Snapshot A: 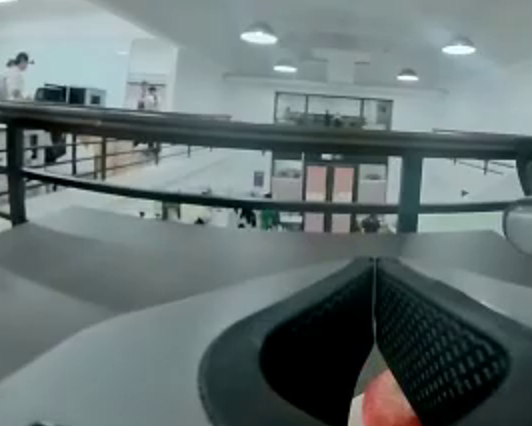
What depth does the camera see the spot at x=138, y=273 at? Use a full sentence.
In camera coordinates, the spot at x=138, y=273 has a depth of 611mm.
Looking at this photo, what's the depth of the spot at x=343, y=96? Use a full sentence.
The spot at x=343, y=96 is at a depth of 5859mm.
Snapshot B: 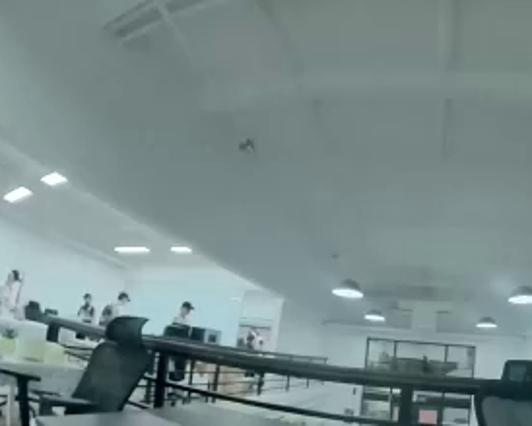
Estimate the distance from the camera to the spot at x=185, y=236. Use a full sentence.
The spot at x=185, y=236 sits 4005mm from the camera.
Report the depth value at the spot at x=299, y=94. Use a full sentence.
In this image, the depth of the spot at x=299, y=94 is roughly 3276mm.
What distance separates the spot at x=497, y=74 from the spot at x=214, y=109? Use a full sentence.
The direct distance between the spot at x=497, y=74 and the spot at x=214, y=109 works out to 3054mm.
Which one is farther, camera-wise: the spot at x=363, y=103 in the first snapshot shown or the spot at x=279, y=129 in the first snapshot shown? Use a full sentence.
Of the spot at x=363, y=103 in the first snapshot shown and the spot at x=279, y=129 in the first snapshot shown, the one sitting further away is the spot at x=363, y=103 in the first snapshot shown.
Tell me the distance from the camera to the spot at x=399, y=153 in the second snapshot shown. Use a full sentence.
From the lens, the spot at x=399, y=153 in the second snapshot shown is about 3411mm away.
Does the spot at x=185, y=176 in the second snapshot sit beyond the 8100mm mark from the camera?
no
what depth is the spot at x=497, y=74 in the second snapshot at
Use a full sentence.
In camera coordinates, the spot at x=497, y=74 in the second snapshot has a depth of 2092mm.
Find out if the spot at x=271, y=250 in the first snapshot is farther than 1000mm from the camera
no
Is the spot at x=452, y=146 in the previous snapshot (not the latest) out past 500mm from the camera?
yes
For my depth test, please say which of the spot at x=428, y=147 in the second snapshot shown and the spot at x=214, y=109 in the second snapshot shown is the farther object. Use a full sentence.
Checking the spot at x=428, y=147 in the second snapshot shown against the spot at x=214, y=109 in the second snapshot shown, the farther from the camera turns out to be the spot at x=214, y=109 in the second snapshot shown.
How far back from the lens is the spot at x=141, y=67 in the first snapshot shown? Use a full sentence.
The spot at x=141, y=67 in the first snapshot shown appears at a camera distance of 5034mm.
